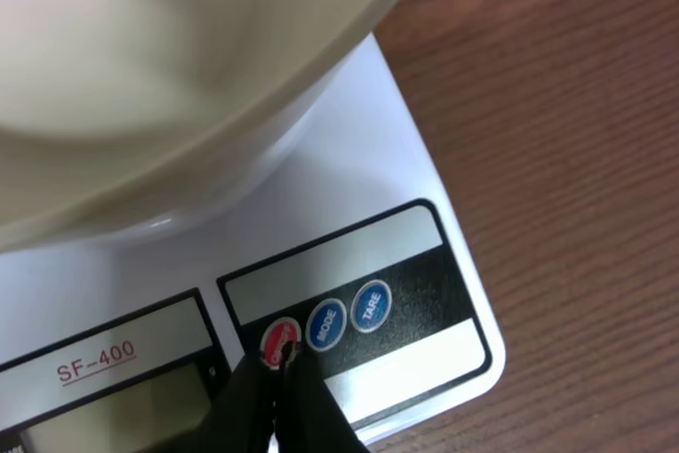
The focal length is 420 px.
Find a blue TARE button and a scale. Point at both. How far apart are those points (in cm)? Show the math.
Blue TARE button: pixel (371, 303), depth ≈ 12.2 cm
Scale: pixel (100, 330), depth ≈ 11.7 cm
Difference across the image ≈ 7.7 cm
Depth difference = 12.2 - 11.7 = 0.5 cm
Straight-line distance = √(difference across the image² + depth difference²) = √(7.7² + 0.5²) = 7.7 cm
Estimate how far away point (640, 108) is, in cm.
15.2
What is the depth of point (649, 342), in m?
0.140
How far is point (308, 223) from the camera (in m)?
0.122
